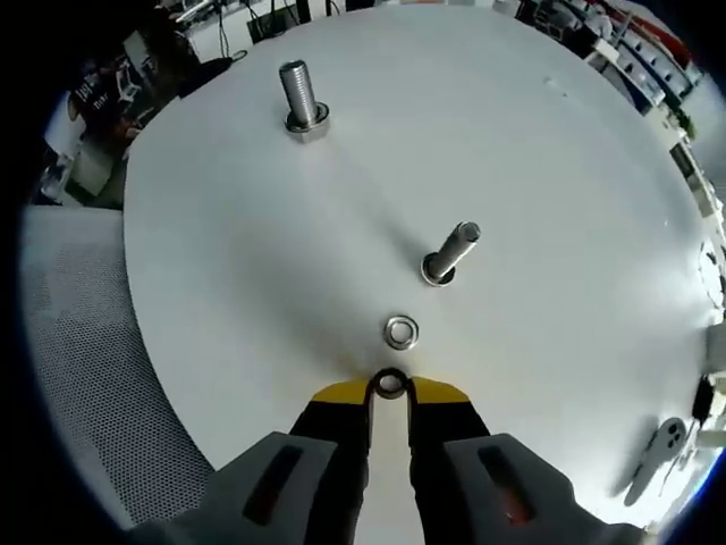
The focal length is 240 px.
What is the distance between the camera and the point at (466, 338) in cm?
Answer:
Around 12.4 centimetres
Of the point at (427, 150) and the point at (395, 433), which is a longer way from the camera?
Answer:
The point at (427, 150)
What's the distance to the point at (382, 119) from the camera position in cm?
Answer:
Around 16.4 centimetres
The point at (387, 165) is how far from the camera in cm?
Answer:
Around 15.2 centimetres
How distant is the point at (395, 433) from the point at (466, 338) in cm?
Answer:
Around 6.6 centimetres
Check if the point at (559, 206) is closer to camera than the point at (516, 87). (Y/N)
Answer:
Y
